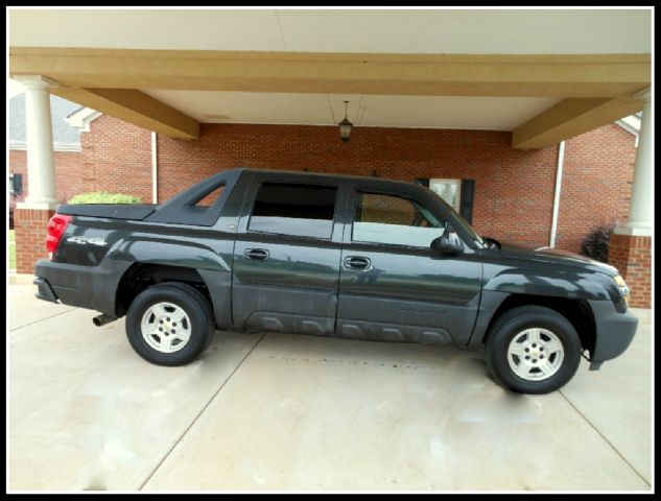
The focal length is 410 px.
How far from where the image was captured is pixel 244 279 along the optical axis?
3.73 m

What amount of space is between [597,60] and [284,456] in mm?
6936

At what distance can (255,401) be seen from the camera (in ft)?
10.7

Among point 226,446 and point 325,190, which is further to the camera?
point 325,190

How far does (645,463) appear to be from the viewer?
2.70 m

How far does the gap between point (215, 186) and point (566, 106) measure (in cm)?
808

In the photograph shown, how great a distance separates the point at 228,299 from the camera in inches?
148

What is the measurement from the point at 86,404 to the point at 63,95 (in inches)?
301

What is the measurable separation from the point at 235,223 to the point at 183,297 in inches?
33.1

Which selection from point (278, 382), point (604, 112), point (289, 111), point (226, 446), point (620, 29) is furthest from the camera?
point (289, 111)

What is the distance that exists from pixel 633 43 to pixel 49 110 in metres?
9.75

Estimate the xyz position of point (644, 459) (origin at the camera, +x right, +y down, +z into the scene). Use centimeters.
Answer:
(210, 140, 274)

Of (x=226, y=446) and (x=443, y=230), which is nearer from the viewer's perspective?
(x=226, y=446)

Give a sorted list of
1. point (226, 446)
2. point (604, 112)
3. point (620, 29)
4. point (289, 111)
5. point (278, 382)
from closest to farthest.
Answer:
1. point (226, 446)
2. point (278, 382)
3. point (620, 29)
4. point (604, 112)
5. point (289, 111)

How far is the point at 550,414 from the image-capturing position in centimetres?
325

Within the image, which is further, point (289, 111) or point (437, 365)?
point (289, 111)

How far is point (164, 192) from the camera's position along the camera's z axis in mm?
12820

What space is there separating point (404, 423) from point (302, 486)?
0.98 meters

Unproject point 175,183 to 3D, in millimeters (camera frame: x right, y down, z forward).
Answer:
(-4827, -2104, 12797)

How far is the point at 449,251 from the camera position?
348 cm

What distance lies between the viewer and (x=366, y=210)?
3.78 metres

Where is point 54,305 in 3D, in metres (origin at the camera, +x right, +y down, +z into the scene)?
(-3.98, 0.79, 5.92)

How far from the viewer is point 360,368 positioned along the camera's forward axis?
13.0 feet
